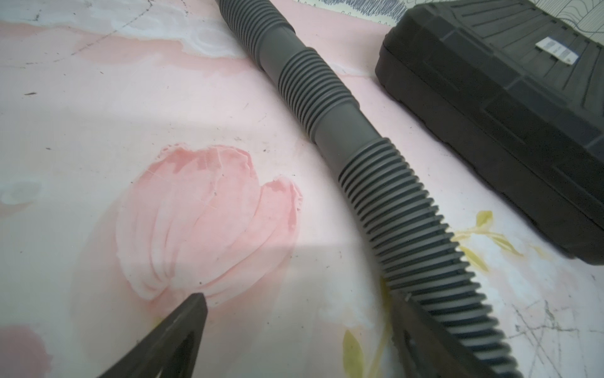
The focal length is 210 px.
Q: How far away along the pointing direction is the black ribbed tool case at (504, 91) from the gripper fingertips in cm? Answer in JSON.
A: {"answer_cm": 12.5}
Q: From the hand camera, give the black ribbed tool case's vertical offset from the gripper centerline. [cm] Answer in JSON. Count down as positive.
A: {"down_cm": -7.3}
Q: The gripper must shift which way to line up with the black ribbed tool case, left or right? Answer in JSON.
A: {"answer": "right"}
